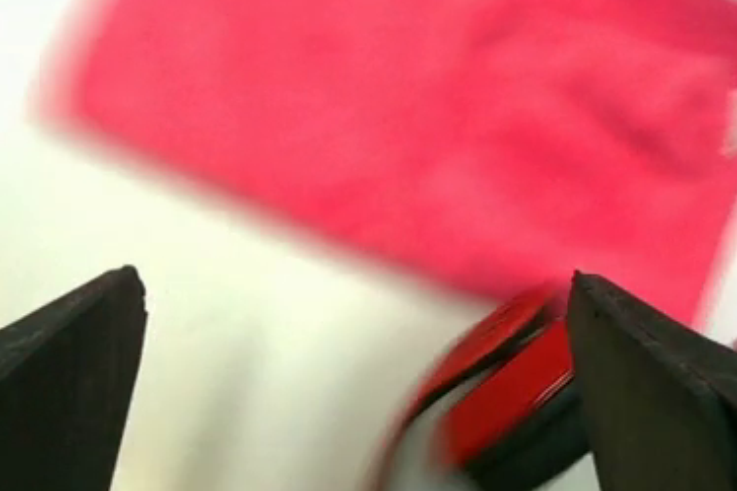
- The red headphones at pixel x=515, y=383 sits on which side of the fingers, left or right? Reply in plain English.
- Hmm, right.
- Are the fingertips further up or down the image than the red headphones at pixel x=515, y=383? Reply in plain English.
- The fingertips are further up in the image.
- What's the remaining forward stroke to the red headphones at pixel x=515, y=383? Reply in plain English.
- 1.6 in.
